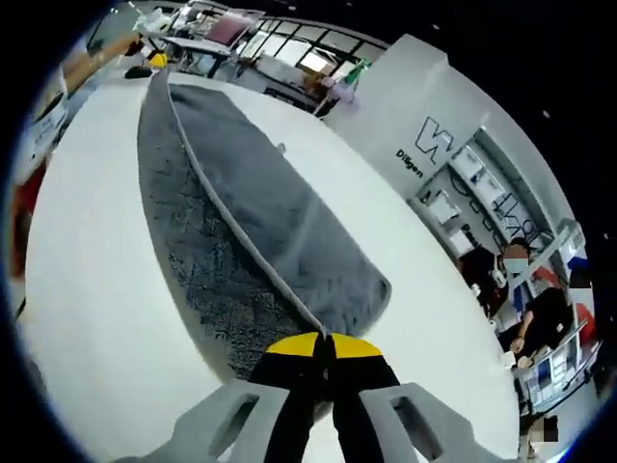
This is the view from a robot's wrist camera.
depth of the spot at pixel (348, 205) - 42 cm
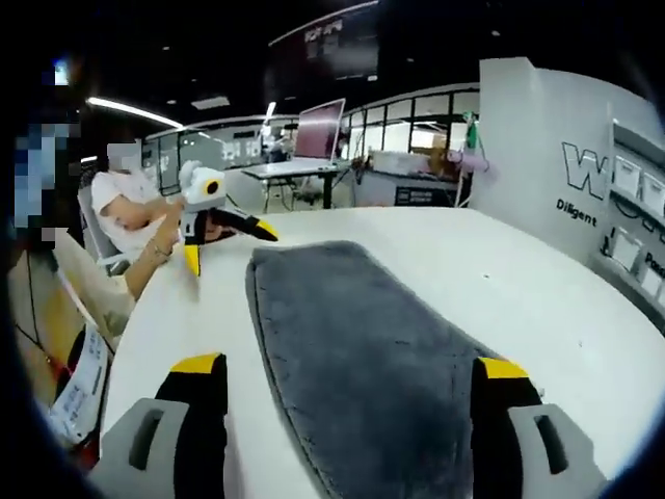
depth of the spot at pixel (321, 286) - 27 cm
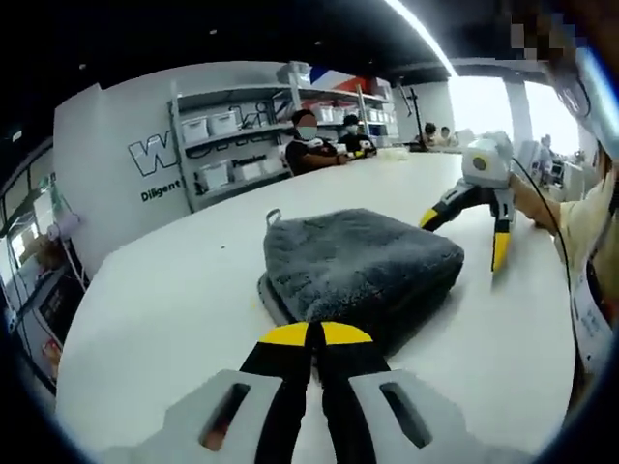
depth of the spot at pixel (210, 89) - 155 cm
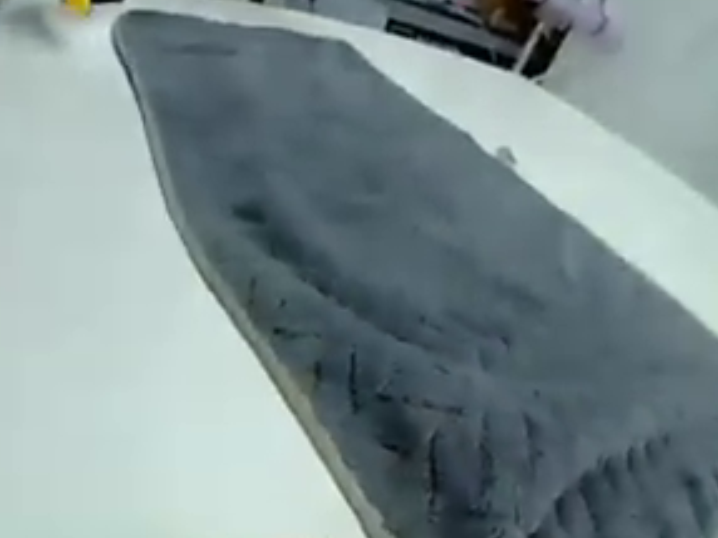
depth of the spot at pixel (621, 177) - 69 cm
